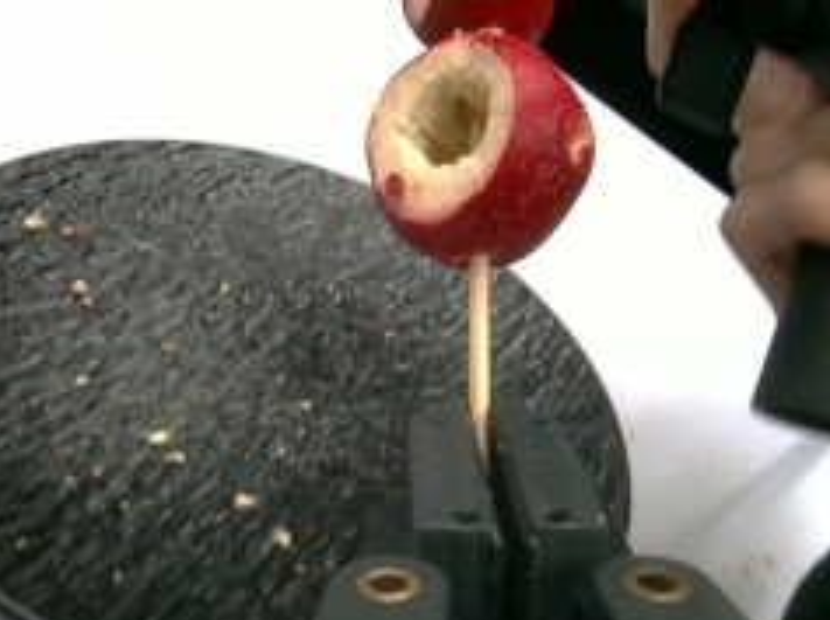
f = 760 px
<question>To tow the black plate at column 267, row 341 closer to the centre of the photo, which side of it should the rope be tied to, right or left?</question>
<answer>Right</answer>
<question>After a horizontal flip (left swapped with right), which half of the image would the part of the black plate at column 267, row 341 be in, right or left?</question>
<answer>Right</answer>
